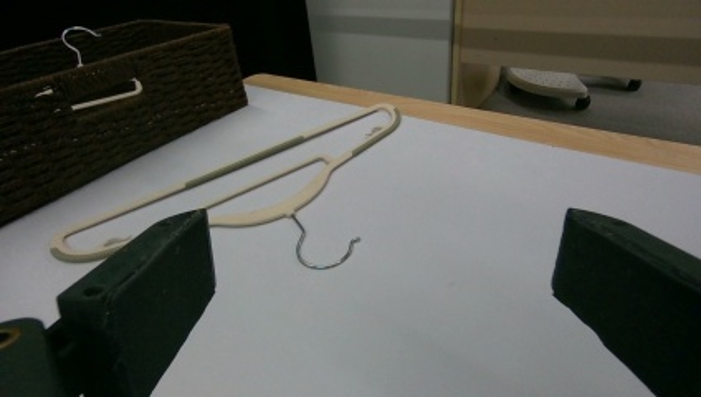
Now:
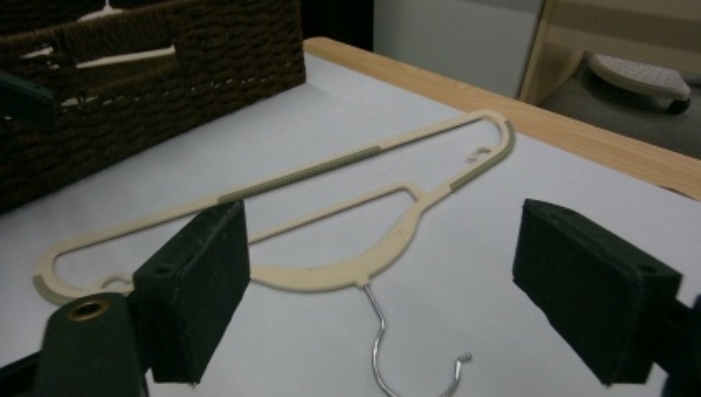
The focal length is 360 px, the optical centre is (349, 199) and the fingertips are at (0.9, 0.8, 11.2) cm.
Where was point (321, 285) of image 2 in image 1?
[261, 219]
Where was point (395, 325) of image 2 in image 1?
[313, 232]
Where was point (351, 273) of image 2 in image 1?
[282, 210]
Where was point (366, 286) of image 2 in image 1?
[293, 215]
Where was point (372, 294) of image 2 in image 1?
[298, 218]
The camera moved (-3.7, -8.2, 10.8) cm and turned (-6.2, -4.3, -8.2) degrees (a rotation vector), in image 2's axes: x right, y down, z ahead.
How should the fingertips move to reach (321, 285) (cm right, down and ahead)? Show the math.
Match in image 1: (261, 219)
Lens distortion: small
With the camera's turn undone = (261, 219) rotated by (6.2, 4.3, 8.2) degrees = (290, 169)
Shift in y = 169 − 285 = -116 px
Pixels from centre = 169 − 199 = -30 px
Depth = (focal length × move down − pixels from centre × move ahead) / shift = (360 × (-8.2) − (-30) × 10.8) / (-116) = (-2952 − (-324)) / (-116) = -2628 / (-116) = 22.7 cm
Right of the camera = (x − centre x) × depth / focal length = (321 − 349) × 22.7 / 360 = -1.8 cm
Down from the camera = (y − centre y) × depth / focal length = (285 − 199) × 22.7 / 360 = 5.4 cm
Offset = (right, down, depth) − fingertips = (-1.8, 5.4, 22.7) − (0.9, 0.8, 11.2) = (-2.7, 4.6, 11.5) cm
If I closed now, would that point be between the fingertips? no
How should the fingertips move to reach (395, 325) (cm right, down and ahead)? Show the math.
Match in image 1: (313, 232)
Lens distortion: small
With the camera's turn undone = (313, 232) rotated by (6.2, 4.3, 8.2) degrees = (339, 190)
Shift in y = 190 − 325 = -135 px
Pixels from centre = 190 − 199 = -9 px
Depth = (focal length × move down − pixels from centre × move ahead) / shift = (360 × (-8.2) − (-9) × 10.8) / (-135) = (-2952 − (-97.2)) / (-135) = -2854.8 / (-135) = 21.1 cm
Right of the camera = (x − centre x) × depth / focal length = (395 − 349) × 21.1 / 360 = 2.7 cm
Down from the camera = (y − centre y) × depth / focal length = (325 − 199) × 21.1 / 360 = 7.4 cm
Offset = (right, down, depth) − fingertips = (2.7, 7.4, 21.1) − (0.9, 0.8, 11.2) = (1.8, 6.6, 9.9) cm
If I closed now, would that point be between the fingertips? no
